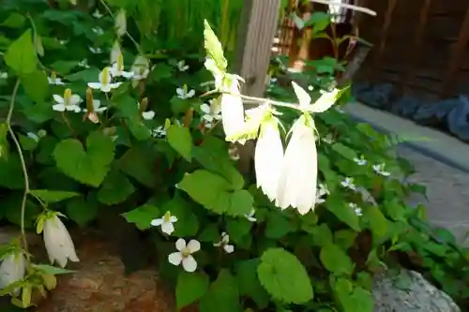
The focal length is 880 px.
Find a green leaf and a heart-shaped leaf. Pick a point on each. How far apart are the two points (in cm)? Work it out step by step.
Green leaf: pixel (217, 193), depth: about 79.9 cm
Heart-shaped leaf: pixel (85, 158), depth: about 79.8 cm
Offset in the image plane: about 12.3 cm
Depth offset = 79.9 - 79.8 = 0.1 cm
Distance = sqrt(offset in the image plane^2 + depth offset^2) = sqrt(12.3^2 + 0.1^2) = 12.3 cm
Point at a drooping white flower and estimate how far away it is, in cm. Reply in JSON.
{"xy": [299, 169], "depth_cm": 56.4}
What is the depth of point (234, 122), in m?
0.582
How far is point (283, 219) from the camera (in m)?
0.880
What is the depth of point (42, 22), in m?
1.113
